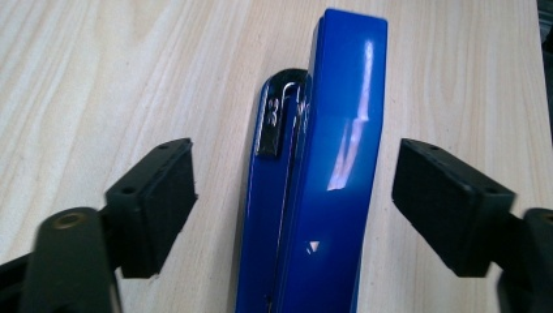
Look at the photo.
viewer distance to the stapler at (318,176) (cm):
9.3
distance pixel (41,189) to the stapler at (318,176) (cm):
12.4
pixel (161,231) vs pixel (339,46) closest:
pixel (161,231)
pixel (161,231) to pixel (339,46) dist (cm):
8.2
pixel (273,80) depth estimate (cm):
13.5
